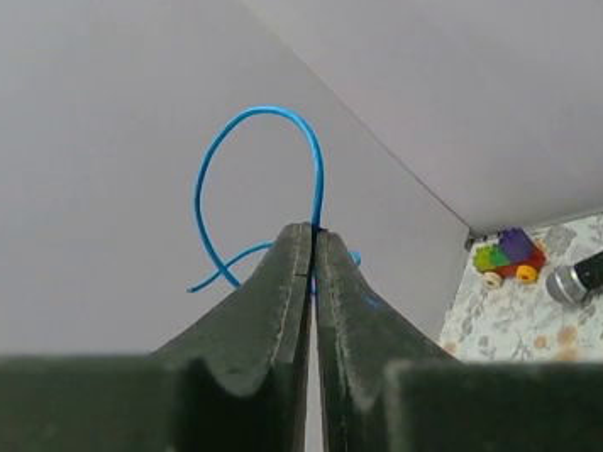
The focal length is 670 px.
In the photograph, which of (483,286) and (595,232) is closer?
(595,232)

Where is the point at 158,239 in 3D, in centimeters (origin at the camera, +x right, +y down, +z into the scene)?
(-17.7, 1.6, 83.3)

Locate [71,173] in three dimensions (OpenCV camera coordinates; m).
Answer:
(-0.270, -0.062, 0.786)

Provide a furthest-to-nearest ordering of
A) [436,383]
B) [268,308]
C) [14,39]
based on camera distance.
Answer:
[14,39]
[268,308]
[436,383]

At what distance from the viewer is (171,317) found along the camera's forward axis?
823mm

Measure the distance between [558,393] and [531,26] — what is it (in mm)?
869

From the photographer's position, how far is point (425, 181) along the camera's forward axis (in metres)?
1.132

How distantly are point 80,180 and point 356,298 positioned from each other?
745 millimetres

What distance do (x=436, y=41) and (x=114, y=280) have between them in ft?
1.724

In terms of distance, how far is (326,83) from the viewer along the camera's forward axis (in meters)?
1.053

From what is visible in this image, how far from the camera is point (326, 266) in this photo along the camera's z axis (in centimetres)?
11.6

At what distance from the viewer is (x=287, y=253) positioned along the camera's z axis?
124 mm

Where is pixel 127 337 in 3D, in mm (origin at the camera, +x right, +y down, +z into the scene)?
(-200, 128, 786)

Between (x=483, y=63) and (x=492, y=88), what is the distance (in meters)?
0.044

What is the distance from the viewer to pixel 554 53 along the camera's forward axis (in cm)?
82.8

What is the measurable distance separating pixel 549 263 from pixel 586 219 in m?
0.086

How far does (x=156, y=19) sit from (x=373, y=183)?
16.49 inches

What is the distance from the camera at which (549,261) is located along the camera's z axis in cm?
97.2

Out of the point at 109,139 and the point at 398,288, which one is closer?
the point at 109,139

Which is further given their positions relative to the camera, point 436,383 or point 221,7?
point 221,7

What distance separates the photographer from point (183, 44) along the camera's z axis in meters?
0.914

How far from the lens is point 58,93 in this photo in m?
0.797

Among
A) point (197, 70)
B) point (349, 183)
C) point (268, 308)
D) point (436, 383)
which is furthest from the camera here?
point (349, 183)
